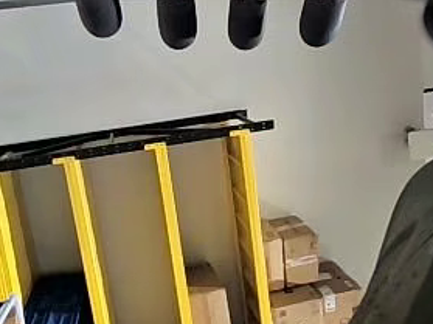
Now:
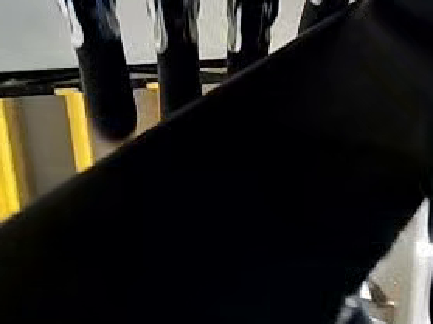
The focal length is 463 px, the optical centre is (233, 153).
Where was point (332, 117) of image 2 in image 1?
moved
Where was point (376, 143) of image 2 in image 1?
moved
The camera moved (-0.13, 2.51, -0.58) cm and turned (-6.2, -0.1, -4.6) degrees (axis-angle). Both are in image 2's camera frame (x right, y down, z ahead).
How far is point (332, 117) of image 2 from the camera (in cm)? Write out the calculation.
Same point in image 1: it moved, so can't triangulate
Depth by eye ≈ 8.1 cm
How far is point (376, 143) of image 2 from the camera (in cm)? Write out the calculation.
Same point in image 1: it moved, so can't triangulate
Depth by eye ≈ 7.7 cm
